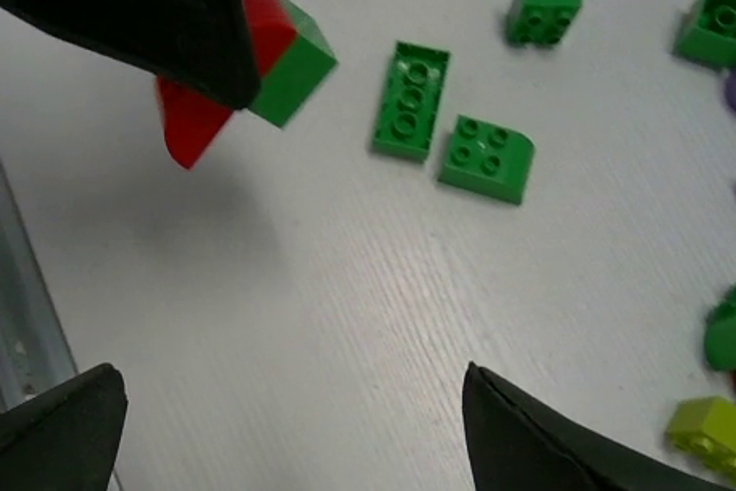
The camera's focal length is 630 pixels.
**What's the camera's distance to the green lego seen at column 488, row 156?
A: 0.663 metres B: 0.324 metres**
B

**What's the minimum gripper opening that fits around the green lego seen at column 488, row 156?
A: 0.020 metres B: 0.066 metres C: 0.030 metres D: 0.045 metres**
D

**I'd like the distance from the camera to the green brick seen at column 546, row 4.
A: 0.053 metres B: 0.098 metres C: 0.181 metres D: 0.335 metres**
D

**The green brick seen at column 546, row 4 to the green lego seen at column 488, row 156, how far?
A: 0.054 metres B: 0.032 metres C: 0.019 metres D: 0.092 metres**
D

